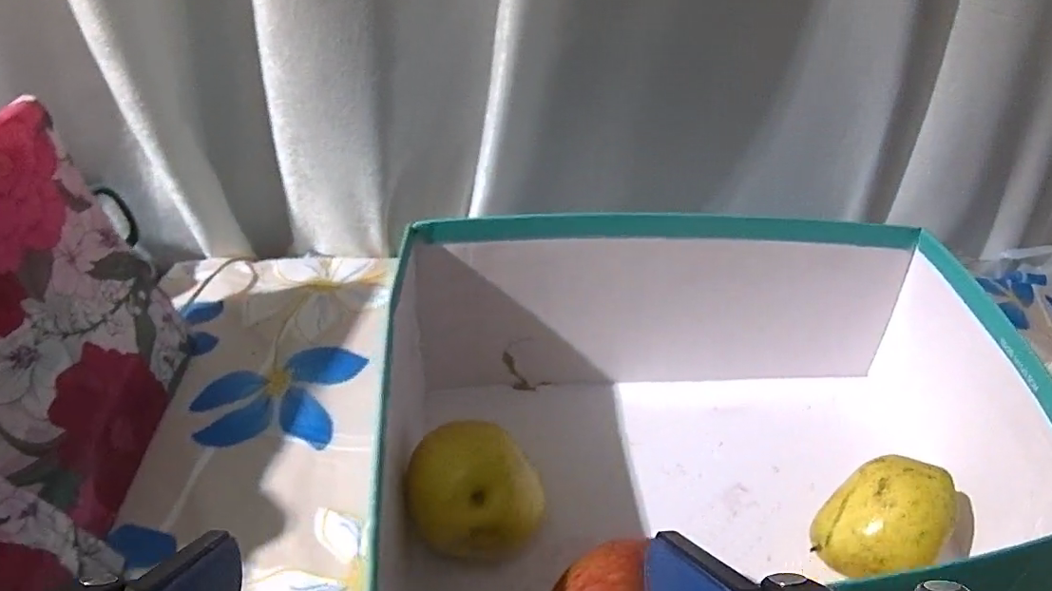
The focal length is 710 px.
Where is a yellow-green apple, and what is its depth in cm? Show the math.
Position in the image: (474, 487)
Endpoints: (474, 420), (474, 559)
Span in the image = 559 - 420 = 139 px
Physical span ≈ 6.0 cm
Depth = focal length · physical span / span in the image = 710 · 6.0 / 139 = 30.6 cm
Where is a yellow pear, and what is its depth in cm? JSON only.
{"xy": [883, 516], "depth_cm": 25.8}
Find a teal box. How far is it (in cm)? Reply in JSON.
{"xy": [1047, 397], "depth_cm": 22.6}
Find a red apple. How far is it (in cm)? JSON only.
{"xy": [601, 578], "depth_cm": 24.0}
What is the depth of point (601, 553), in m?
0.25
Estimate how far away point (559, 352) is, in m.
0.38
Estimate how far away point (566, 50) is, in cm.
39.5
